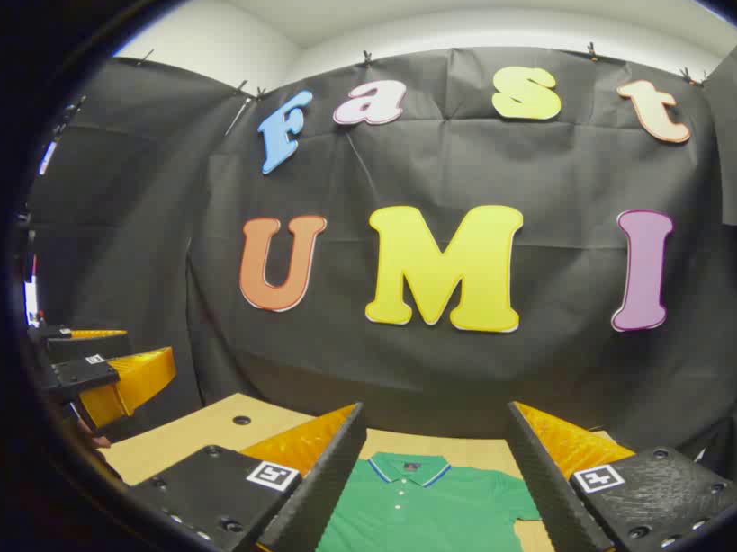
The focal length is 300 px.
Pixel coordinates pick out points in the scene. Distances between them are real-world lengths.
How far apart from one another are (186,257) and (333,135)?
68.7cm

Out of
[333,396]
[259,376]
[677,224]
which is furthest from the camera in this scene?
[259,376]

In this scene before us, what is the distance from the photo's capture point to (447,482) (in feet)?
1.416

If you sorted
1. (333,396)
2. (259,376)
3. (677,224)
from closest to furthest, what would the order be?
(677,224) < (333,396) < (259,376)

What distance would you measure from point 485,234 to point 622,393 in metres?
0.535

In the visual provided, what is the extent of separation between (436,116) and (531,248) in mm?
454

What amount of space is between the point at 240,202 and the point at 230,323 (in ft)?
1.410

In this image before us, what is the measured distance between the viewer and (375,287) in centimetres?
68.1

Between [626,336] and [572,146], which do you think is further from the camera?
[572,146]

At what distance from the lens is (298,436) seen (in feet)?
0.350

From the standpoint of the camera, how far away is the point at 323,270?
74.5cm

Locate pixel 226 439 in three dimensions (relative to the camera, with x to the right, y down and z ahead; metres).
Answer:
(-0.409, 0.459, 0.597)

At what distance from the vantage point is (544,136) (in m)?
0.537

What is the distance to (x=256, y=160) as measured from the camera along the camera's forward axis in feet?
2.866

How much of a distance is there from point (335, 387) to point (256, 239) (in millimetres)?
522

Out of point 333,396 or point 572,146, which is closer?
point 572,146

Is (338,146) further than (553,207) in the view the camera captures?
Yes

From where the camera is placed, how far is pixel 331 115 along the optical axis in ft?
2.569

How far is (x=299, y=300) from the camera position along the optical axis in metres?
0.768

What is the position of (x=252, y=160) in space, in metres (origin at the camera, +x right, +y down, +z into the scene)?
(-0.412, -0.444, 0.883)

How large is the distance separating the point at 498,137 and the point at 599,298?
479mm

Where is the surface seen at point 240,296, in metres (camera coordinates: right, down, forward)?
(-0.396, 0.060, 0.848)

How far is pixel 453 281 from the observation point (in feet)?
1.978
